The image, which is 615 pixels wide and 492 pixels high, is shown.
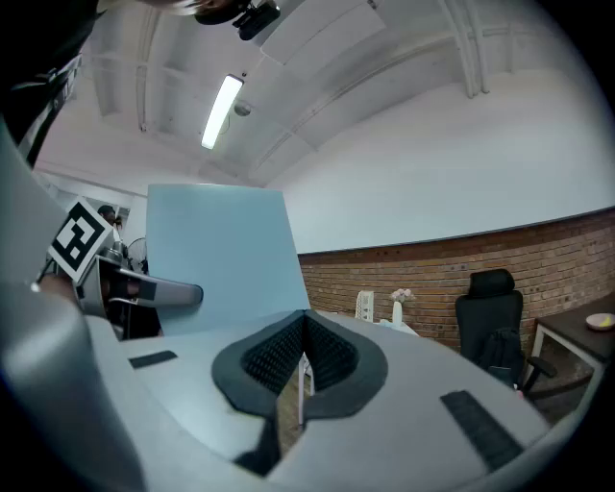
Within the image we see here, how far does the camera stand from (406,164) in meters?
1.075

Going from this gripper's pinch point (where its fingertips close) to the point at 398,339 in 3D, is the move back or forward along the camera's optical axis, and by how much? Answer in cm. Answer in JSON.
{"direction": "back", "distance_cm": 4.4}

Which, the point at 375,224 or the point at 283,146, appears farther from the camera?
the point at 283,146

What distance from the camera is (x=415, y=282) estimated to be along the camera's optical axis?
3.349 feet

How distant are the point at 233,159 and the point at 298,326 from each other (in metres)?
3.023

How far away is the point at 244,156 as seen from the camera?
223.9 centimetres

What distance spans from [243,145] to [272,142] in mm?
501

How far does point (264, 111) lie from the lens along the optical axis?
1429 millimetres

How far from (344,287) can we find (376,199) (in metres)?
0.958

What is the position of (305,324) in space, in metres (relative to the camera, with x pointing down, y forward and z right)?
(0.062, 0.100, -0.002)

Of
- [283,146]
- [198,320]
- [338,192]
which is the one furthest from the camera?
[283,146]

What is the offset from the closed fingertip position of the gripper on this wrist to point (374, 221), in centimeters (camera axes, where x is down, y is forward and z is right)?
(-23.3, 114.0, 61.1)

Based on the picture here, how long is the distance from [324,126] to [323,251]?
5.436 ft

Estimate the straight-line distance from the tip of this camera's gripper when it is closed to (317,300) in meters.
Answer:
1.745

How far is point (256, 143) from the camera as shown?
1990 millimetres

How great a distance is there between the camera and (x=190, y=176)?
2.072 m

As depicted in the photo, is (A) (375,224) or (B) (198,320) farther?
(A) (375,224)

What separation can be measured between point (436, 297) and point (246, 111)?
2.501 meters

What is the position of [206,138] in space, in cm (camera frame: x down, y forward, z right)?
(-137.7, 146.7, -136.8)

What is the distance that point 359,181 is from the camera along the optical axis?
1417 millimetres

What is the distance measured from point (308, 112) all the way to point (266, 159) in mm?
1149

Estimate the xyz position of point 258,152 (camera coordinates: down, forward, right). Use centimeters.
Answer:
(-151.1, 217.0, -83.1)

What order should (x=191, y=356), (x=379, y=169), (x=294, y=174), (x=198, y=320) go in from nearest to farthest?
(x=191, y=356)
(x=198, y=320)
(x=379, y=169)
(x=294, y=174)

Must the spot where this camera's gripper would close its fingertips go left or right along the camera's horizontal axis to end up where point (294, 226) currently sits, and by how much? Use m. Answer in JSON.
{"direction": "left", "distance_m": 0.186}

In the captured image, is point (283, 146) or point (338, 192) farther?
point (283, 146)

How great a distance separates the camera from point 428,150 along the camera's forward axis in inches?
36.80

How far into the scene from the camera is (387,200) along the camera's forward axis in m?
1.178
